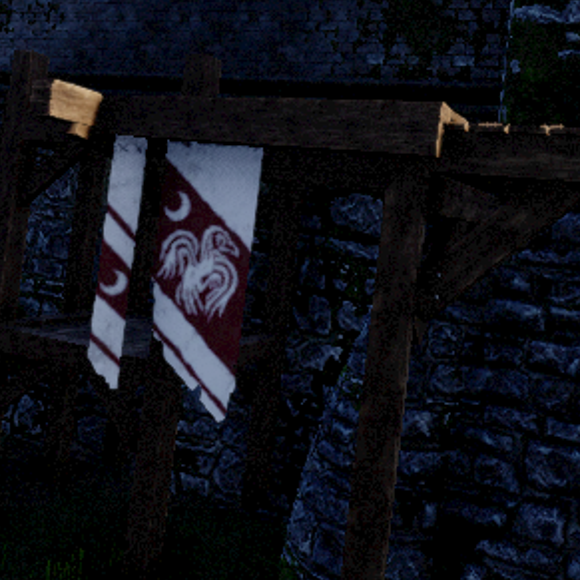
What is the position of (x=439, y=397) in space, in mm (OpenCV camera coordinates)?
(1642, 1127, 6935)

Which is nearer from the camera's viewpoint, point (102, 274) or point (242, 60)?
point (102, 274)

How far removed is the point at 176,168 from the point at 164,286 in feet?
3.97

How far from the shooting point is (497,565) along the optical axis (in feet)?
21.8

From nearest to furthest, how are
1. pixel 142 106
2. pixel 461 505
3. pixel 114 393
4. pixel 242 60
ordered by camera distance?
pixel 142 106, pixel 461 505, pixel 114 393, pixel 242 60

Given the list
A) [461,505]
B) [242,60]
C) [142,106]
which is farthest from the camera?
[242,60]

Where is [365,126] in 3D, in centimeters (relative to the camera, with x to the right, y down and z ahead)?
(64, -136, 510)

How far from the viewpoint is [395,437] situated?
17.3 ft

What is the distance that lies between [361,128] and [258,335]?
6420mm

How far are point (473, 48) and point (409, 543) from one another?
23.4 feet

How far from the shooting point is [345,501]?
7.16m

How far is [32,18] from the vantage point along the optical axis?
13548mm

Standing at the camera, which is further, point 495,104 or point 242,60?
point 242,60

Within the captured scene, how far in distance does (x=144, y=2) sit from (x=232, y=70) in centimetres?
253

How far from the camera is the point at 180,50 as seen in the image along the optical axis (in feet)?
39.3

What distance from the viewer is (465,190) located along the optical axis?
5744mm

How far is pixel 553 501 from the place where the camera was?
6.52 metres

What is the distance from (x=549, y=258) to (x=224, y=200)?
11.7ft

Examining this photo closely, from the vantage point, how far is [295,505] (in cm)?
785

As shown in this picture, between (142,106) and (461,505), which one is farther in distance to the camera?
(461,505)

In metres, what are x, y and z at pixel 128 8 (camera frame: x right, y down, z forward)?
(-3.16, -5.61, 12.45)

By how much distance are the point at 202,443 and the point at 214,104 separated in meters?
8.27

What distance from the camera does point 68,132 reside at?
257 inches
